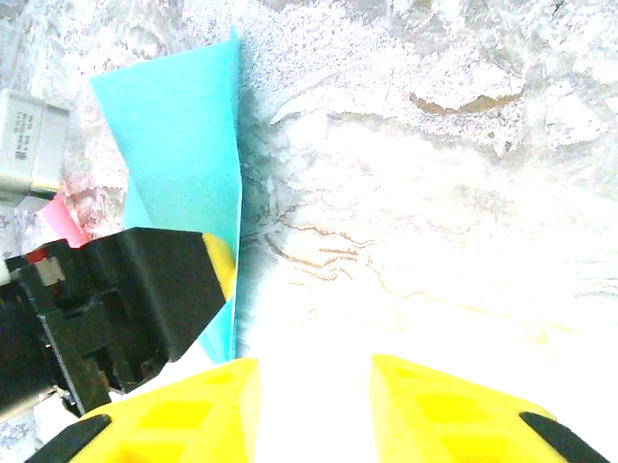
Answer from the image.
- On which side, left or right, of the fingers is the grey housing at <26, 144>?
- Should be left.
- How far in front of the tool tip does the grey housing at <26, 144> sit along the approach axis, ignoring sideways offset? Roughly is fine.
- Roughly 8 cm ahead of the tips.
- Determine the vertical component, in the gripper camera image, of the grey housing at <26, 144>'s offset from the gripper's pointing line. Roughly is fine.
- Shift 4 cm up to line up.
